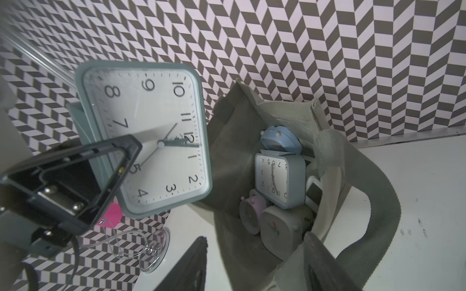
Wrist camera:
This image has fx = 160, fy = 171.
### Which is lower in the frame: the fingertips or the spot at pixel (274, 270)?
the spot at pixel (274, 270)

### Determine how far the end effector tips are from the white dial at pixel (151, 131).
around 14.0 cm

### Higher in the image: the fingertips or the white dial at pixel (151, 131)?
the white dial at pixel (151, 131)

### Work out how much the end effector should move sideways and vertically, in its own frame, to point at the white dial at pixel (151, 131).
left by 9.4 cm, up by 2.5 cm

